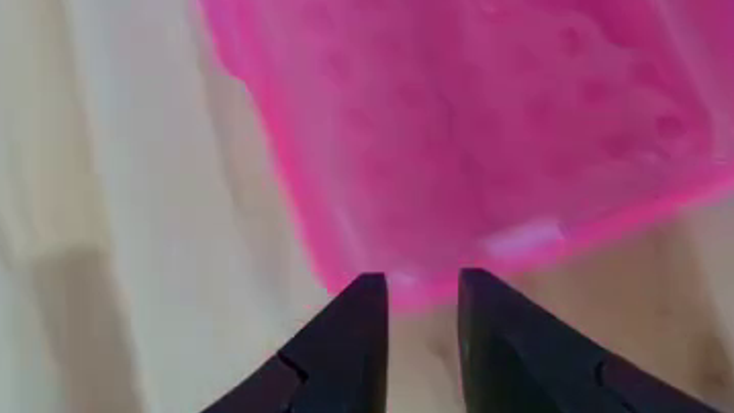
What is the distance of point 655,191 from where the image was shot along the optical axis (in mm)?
188

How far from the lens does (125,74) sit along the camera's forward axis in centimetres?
22.2

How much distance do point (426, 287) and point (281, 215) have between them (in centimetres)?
5.0

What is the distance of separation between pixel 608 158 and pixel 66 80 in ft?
0.59

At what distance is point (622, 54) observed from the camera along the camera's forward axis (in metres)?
0.19

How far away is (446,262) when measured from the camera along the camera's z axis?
0.634 ft

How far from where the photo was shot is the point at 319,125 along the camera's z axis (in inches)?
7.90

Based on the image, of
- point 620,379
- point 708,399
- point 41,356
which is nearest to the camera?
point 620,379

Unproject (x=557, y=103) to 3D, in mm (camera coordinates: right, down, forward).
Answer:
(56, -30, 193)

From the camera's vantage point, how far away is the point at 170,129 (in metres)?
0.22

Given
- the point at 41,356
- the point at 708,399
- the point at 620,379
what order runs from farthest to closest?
the point at 41,356, the point at 708,399, the point at 620,379

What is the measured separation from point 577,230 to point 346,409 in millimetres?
142

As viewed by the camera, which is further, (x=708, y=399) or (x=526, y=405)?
(x=708, y=399)

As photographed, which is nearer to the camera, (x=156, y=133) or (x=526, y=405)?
(x=526, y=405)

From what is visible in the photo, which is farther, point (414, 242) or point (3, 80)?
point (3, 80)

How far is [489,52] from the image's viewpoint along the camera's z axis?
19.7cm

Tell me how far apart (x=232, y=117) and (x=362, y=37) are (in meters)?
0.05

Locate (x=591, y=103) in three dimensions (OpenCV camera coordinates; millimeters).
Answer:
(66, -30, 192)

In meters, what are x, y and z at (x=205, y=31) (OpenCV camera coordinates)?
(-0.054, -0.058, 0.218)

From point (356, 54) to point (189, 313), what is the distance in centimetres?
9.6

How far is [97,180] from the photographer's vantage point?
8.64 inches

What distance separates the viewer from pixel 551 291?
19.4 centimetres

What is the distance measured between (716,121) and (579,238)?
51 millimetres
